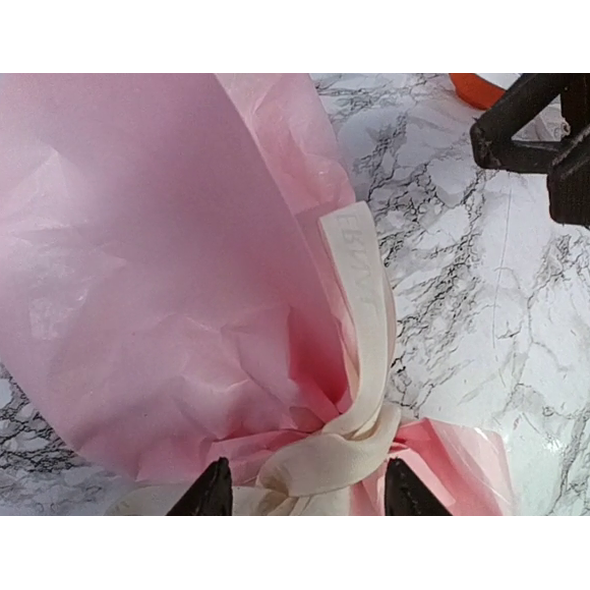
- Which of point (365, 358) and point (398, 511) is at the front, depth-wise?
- Point (398, 511).
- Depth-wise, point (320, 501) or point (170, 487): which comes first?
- Point (320, 501).
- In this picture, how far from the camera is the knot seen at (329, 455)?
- 11.6 cm.
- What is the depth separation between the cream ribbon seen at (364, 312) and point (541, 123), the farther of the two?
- 21.6 cm.
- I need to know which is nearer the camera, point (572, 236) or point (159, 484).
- Point (159, 484).
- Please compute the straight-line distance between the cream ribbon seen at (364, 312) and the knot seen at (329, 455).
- 5.5 cm.
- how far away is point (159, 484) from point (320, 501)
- 10.0 cm.
